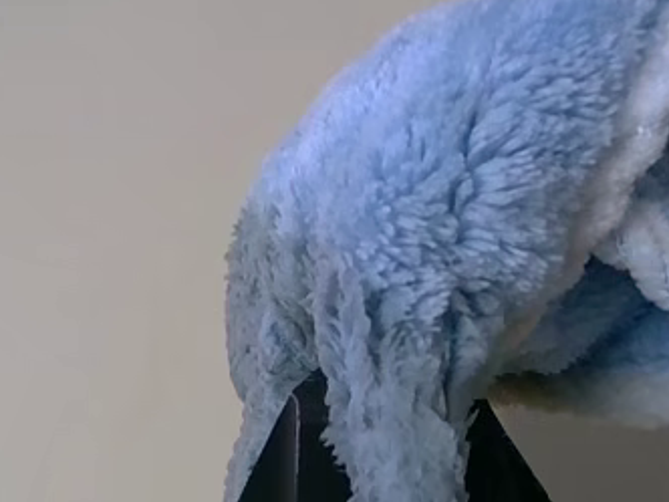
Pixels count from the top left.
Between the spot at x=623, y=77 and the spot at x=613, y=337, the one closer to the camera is the spot at x=623, y=77.
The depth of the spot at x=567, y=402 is 117 millimetres.
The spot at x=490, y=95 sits 91 millimetres from the camera.
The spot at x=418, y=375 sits 85 millimetres from the camera.
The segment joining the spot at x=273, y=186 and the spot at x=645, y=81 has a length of 47 millimetres.
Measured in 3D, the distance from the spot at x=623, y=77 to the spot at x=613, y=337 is 39 millimetres.
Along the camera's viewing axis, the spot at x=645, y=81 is 90 millimetres out.
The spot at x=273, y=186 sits 109 millimetres from the camera.
